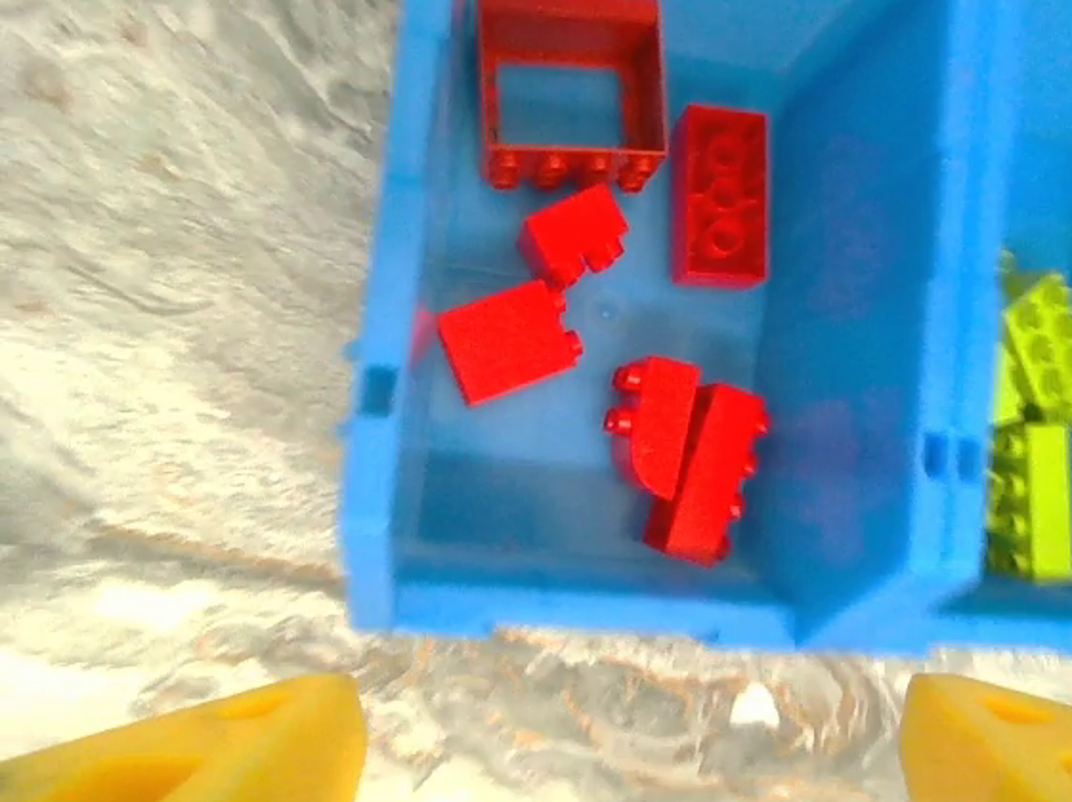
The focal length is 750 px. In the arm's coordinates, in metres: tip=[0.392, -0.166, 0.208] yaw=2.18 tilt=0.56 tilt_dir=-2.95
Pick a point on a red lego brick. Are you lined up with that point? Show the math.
Red lego brick: at (507, 342)
Spot straight below the gripper: (516, 571)
Gap right in the image ≈ -0.003 m
Gap up in the image ≈ 0.074 m
Image right, in the arm's axes = (cos(yaw), sin(yaw)) = (cos(2.18), sin(2.18)) = (-0.572, 0.820)
Image up, in the arm's axes = (-sin(yaw), cos(yaw)) = (-0.820, -0.572)
Move = gap right × image right + gap up × image up = -0.003 × (-0.572, 0.820) + 0.074 × (-0.820, -0.572) = (-0.059, -0.045) m
New position = tip + move = (0.392, -0.166) + (-0.059, -0.045) = (0.333, -0.211) m
Distance to move = √((-0.059)² + (-0.045)²) = 0.074 m
Lined up (within 0.02 m)? 0.074 ≥ 0.02, so no
